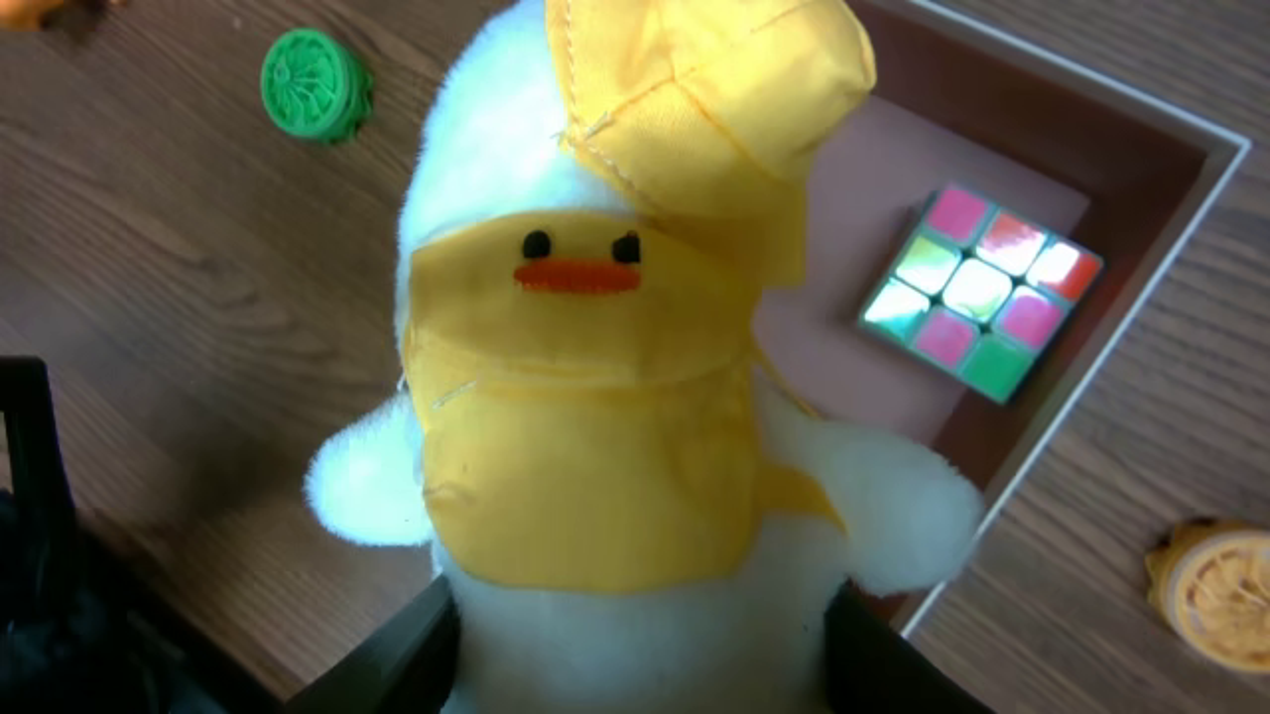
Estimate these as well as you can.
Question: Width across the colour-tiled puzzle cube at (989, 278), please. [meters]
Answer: 0.055

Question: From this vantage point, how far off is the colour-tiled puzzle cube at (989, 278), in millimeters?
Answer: 215

